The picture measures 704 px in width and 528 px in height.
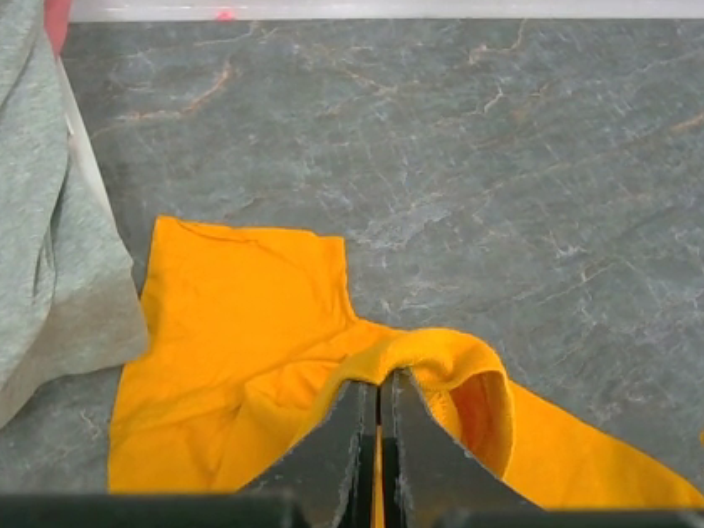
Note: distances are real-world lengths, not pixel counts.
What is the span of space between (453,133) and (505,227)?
0.11 m

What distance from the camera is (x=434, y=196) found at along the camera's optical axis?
0.62 meters

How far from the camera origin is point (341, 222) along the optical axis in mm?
595

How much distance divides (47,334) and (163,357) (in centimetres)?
10.1

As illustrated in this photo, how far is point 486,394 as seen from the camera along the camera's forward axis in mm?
153

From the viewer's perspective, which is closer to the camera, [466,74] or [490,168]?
[490,168]

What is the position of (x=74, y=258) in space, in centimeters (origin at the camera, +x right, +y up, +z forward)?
(-17.5, 0.3, 42.5)

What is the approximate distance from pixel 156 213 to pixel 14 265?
171 mm

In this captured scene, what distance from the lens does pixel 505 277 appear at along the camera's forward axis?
0.59m

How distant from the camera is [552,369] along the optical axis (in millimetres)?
558

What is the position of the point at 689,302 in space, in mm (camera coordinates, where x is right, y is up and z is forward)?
(325, -37, 611)

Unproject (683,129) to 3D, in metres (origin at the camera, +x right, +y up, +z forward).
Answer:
(0.368, 0.149, 0.714)

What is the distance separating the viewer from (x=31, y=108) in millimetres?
441

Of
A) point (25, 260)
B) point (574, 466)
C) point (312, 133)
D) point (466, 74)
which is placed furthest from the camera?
point (466, 74)

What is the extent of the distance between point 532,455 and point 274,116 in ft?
1.27

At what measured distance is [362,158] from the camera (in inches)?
24.81

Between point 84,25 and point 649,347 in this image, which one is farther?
point 84,25

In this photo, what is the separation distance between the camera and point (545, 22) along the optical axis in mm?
758

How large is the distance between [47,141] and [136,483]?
0.24 meters

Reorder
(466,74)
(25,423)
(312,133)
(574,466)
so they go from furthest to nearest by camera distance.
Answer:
(466,74), (312,133), (574,466), (25,423)

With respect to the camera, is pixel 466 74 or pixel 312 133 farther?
pixel 466 74

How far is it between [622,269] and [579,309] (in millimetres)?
69

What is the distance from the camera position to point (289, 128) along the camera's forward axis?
0.63 m
